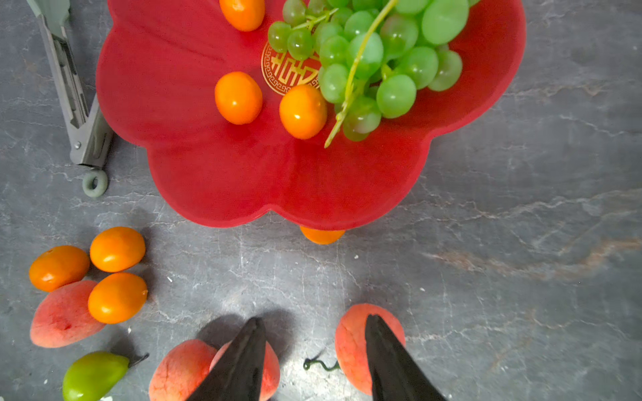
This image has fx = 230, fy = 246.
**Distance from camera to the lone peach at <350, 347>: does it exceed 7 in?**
no

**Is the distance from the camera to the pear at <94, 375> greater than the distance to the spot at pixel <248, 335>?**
yes

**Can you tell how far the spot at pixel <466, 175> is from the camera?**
The estimated depth of the spot at pixel <466, 175> from the camera is 0.152 m.

